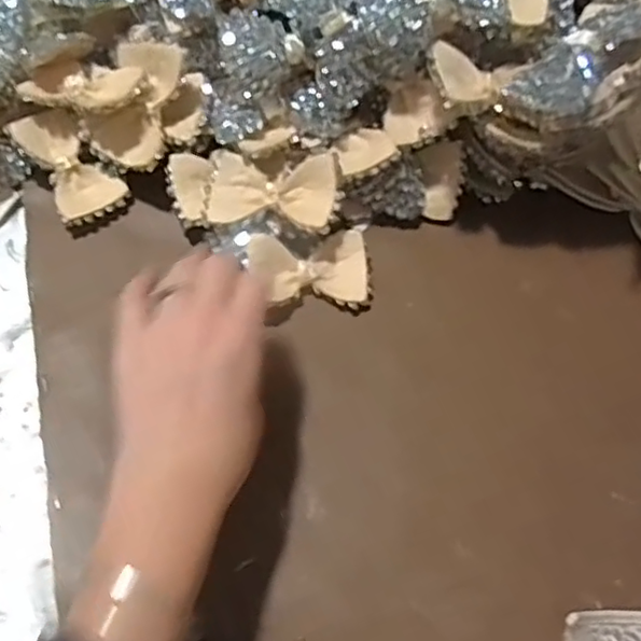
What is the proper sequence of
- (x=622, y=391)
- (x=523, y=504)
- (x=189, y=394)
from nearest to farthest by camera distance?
(x=189, y=394) < (x=523, y=504) < (x=622, y=391)

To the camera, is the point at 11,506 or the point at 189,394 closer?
the point at 189,394

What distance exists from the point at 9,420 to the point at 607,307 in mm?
400

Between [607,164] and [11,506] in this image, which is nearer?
[11,506]

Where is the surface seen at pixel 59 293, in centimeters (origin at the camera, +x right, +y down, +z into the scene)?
(-17.9, -1.8, 44.2)

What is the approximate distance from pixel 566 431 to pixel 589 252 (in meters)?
0.137

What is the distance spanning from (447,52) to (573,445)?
25.3 centimetres

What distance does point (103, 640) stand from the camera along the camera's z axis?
0.246 m

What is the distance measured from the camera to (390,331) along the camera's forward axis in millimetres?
453

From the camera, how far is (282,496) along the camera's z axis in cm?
38.7

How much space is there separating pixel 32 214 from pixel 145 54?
5.26 inches

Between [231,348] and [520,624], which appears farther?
[520,624]

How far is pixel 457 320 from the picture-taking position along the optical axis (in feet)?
1.524

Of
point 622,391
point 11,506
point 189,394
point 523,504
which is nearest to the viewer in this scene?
point 189,394

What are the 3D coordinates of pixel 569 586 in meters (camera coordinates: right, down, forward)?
(0.139, 0.152, 0.384)

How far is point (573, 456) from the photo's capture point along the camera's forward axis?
424 mm

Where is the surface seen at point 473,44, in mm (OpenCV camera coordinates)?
(96, -178, 488)

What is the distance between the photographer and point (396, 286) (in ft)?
1.539

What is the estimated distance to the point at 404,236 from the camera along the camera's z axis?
490mm

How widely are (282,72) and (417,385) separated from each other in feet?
0.720

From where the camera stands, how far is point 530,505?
1.327 feet

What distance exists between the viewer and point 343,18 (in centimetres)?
43.6

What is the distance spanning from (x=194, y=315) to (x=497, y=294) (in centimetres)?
23.4
